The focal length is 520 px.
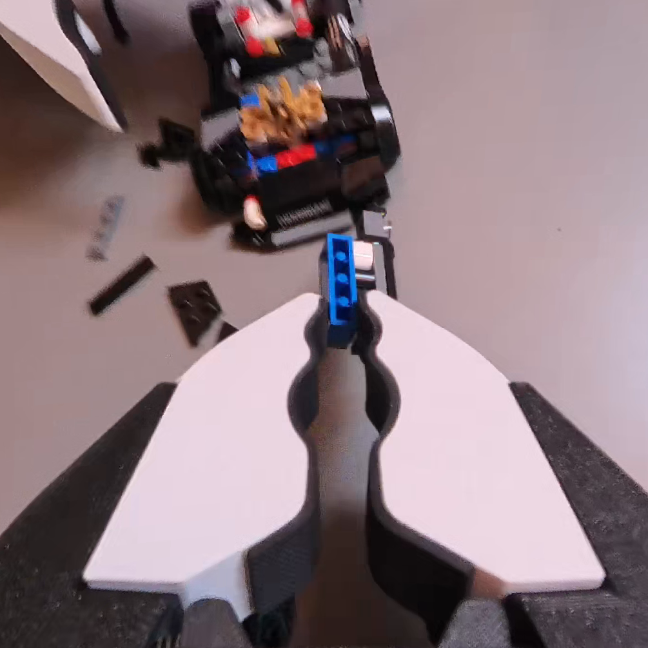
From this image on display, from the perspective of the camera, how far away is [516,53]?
8.38 inches

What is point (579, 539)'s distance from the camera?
0.218 feet

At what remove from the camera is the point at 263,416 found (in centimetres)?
8.8

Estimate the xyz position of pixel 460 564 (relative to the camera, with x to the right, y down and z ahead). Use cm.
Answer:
(1.7, 3.0, 6.4)

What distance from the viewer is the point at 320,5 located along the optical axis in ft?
0.74

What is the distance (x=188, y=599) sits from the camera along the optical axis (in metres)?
0.06

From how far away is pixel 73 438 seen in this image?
0.20 metres

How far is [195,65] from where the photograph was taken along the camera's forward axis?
27.0cm

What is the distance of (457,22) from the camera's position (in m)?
0.23

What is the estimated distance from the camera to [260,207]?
0.20m

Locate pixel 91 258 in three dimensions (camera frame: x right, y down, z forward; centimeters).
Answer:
(-10.3, -2.9, 23.6)
